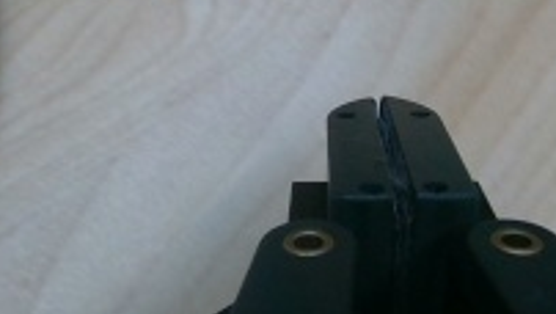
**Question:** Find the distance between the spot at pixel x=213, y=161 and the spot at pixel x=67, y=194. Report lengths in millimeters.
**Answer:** 32 mm

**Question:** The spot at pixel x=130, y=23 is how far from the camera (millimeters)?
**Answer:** 155 mm

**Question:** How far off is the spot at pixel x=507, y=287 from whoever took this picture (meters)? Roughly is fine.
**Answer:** 0.06 m

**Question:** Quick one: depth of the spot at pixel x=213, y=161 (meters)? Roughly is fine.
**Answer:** 0.14 m

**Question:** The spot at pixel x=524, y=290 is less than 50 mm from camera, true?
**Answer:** no

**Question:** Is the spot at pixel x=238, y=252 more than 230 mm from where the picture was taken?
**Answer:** no

